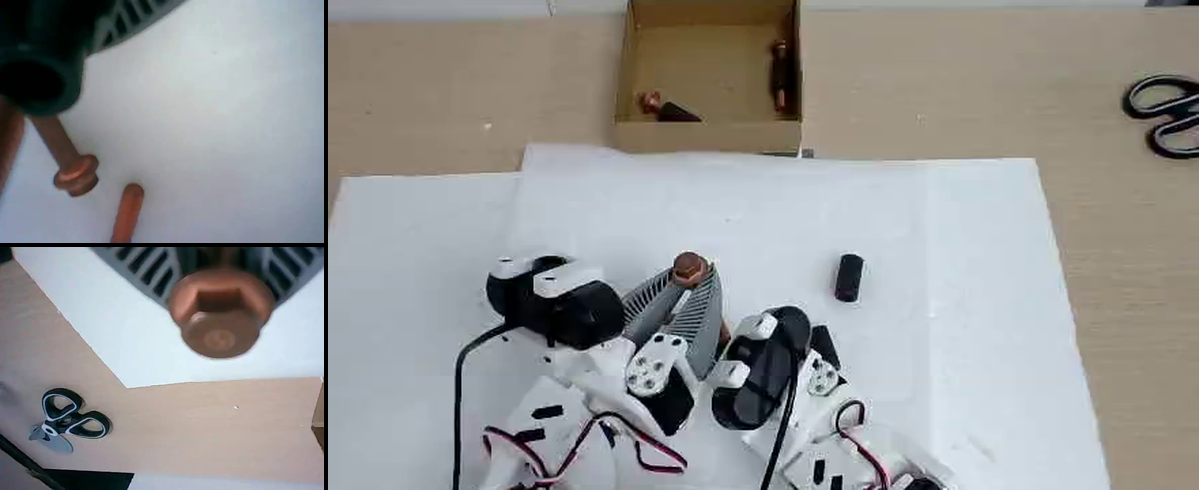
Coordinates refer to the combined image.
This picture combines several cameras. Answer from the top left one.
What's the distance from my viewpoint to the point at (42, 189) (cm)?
11.6
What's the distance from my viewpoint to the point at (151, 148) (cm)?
11.1
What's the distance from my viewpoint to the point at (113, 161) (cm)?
11.2
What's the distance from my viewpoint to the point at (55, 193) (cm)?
11.7
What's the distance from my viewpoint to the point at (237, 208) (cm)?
11.9
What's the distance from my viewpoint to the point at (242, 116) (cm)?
10.7
